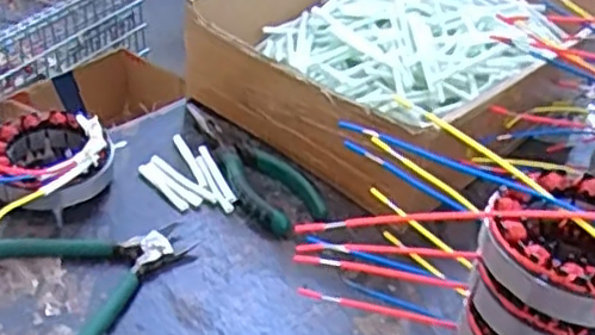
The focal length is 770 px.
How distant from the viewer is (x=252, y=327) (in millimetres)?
463

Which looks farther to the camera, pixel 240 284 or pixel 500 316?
pixel 240 284

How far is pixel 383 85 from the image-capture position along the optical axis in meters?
0.626

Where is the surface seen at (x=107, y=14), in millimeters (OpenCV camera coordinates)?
(-332, -267, 1322)

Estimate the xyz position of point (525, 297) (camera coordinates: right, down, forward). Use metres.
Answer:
(0.104, 0.059, 0.355)

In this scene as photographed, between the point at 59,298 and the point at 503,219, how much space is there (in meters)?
0.266

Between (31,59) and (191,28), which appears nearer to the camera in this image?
(191,28)

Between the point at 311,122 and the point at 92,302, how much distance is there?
0.200 metres

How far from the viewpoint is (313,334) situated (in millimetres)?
467

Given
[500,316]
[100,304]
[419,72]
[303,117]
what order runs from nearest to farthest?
1. [500,316]
2. [100,304]
3. [303,117]
4. [419,72]

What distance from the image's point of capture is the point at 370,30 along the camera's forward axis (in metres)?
0.668

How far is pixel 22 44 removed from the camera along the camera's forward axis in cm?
118.0

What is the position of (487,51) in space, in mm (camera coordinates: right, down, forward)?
(159, -97, 647)

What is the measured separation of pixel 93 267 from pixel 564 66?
378 mm

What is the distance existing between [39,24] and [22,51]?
0.052 m

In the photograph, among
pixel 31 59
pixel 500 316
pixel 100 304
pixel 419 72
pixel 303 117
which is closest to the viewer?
pixel 500 316

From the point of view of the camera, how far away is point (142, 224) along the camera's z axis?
0.511 meters

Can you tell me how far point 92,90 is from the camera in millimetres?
1215

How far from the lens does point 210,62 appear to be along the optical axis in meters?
0.611

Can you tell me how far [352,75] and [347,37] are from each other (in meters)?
0.047

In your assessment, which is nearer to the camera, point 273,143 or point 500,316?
point 500,316

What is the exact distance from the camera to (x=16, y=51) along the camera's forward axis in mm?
1184

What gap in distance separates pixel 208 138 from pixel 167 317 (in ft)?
0.588
